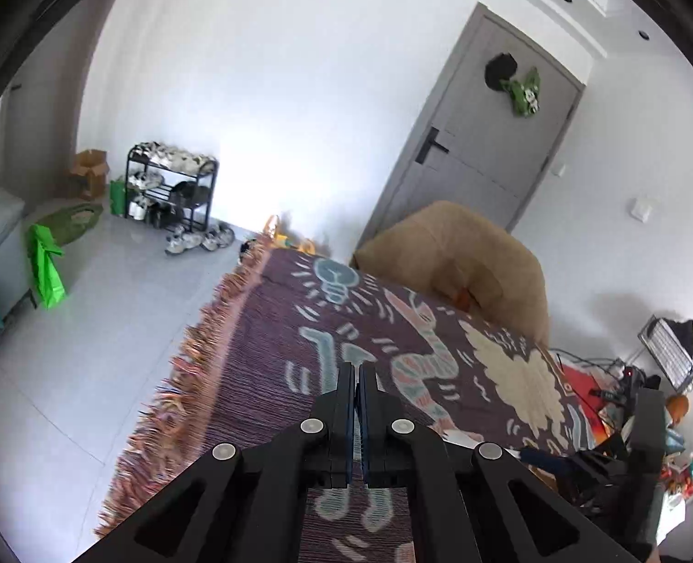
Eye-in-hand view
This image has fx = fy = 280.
proximity winner the spot at 239,209 vs the spot at 459,474 - The spot at 459,474.
the spot at 400,421 vs the spot at 514,182 nearer camera - The spot at 400,421.
depth reading for the spot at 303,165 - 60 inches.
the spot at 511,342 range from camera - 20 inches.
sensor-to-spot at 306,384 distance - 11 inches.
